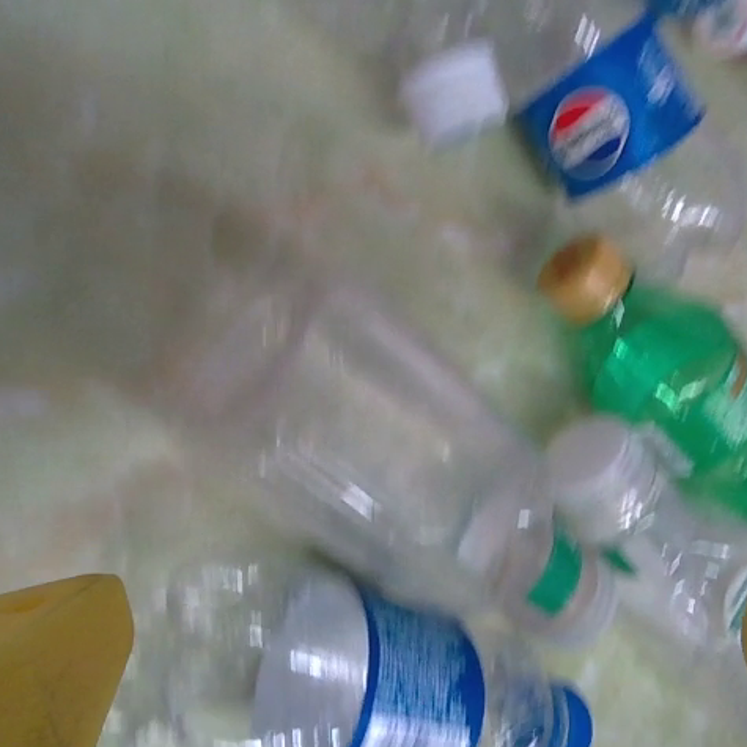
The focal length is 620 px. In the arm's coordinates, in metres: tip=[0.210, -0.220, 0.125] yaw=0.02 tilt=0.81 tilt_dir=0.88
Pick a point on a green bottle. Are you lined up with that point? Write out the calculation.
Green bottle: at (695, 395)
Going straight down, the gripper lands at: (232, 494)
Error right in the image ≈ 0.148 m
Error up in the image ≈ 0.033 m
Image right, in the arm's axes = (cos(yaw), sin(yaw)) = (cos(0.02), sin(0.02)) = (1.000, 0.020)
Image up, in the arm's axes = (-sin(yaw), cos(yaw)) = (-0.020, 1.000)
Move = error right · image right + error up · image up = 0.148 · (1.000, 0.020) + 0.033 · (-0.020, 1.000) = (0.147, 0.036) m
Goal = tip + move = (0.210, -0.220) + (0.147, 0.036) = (0.357, -0.184) m
Distance to move = √(0.147² + 0.036²) = 0.151 m
Lined up (within 0.02 m)? 0.151 ≥ 0.02, so no
